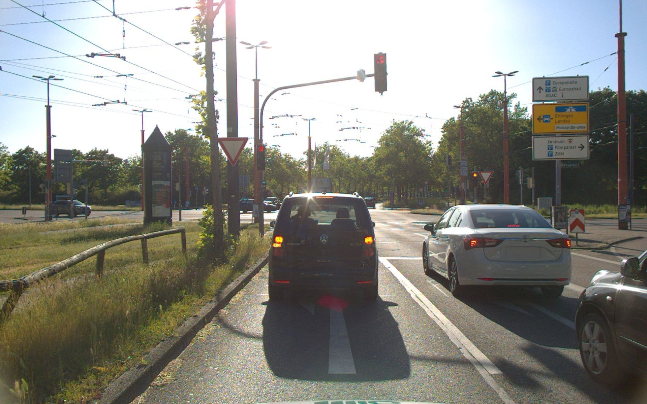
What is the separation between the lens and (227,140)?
14.4 metres

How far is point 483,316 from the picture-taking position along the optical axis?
7.33 meters

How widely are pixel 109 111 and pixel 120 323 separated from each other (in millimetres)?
20448

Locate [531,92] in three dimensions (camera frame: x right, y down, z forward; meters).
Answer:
(8.35, -4.18, 22.43)

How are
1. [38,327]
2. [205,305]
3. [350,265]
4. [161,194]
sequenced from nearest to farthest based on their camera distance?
[38,327], [205,305], [350,265], [161,194]

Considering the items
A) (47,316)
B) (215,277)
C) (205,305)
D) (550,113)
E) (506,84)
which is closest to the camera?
(47,316)

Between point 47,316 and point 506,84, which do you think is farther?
point 506,84

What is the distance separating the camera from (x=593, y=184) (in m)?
67.3

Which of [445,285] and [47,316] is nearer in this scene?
[47,316]

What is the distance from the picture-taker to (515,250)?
8223 mm

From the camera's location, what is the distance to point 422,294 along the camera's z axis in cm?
904

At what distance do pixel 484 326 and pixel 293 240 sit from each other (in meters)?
2.90

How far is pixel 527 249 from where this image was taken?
26.8 feet

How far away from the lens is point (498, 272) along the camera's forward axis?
26.5 feet

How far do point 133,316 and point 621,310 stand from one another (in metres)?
4.97

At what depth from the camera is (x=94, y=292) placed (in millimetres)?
6083

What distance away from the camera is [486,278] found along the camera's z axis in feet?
26.8

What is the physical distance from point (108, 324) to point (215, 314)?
1.64 m

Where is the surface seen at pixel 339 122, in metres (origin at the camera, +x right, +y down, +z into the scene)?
(0.71, -4.98, 37.27)

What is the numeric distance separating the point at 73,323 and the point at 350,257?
3949 millimetres

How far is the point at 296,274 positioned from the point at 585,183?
2804 inches

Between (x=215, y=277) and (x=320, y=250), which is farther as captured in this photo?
(x=215, y=277)

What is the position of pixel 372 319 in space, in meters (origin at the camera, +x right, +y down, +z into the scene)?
(0.60, 1.58, 7.47)
